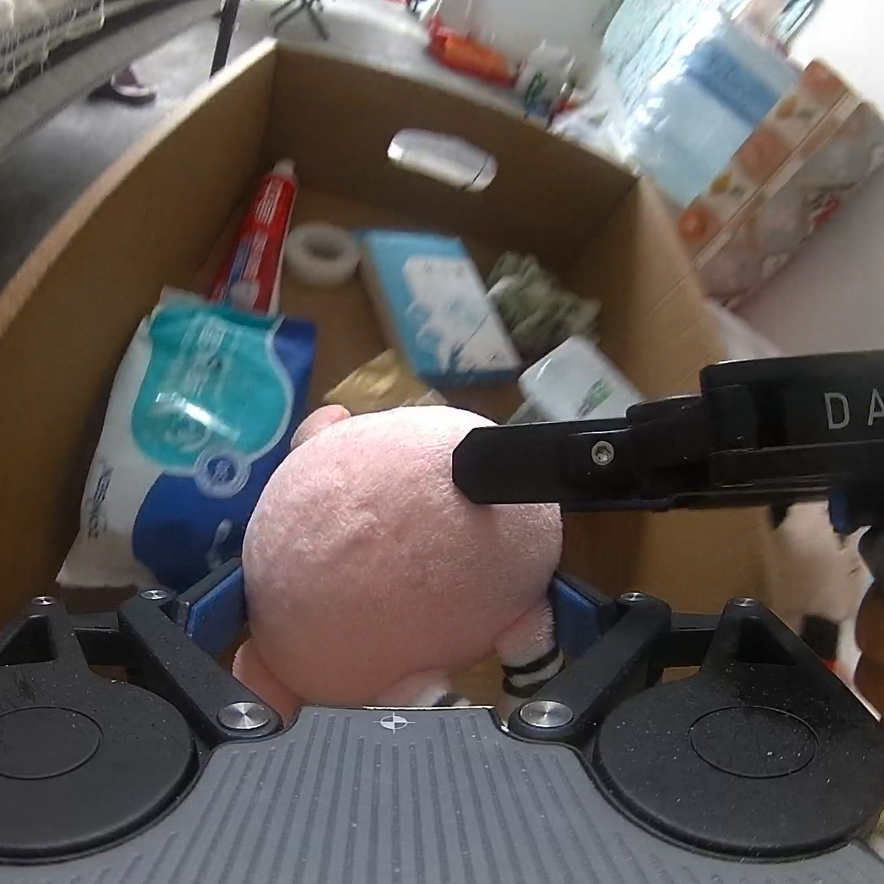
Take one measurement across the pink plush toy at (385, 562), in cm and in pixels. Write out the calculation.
Physical span ~ 7.8 cm
Edge pixels: (243, 562), (557, 562)
Span in pixels = 557 - 243 = 314 px
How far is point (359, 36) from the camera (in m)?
1.595
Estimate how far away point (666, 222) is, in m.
0.270
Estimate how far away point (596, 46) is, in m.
1.563
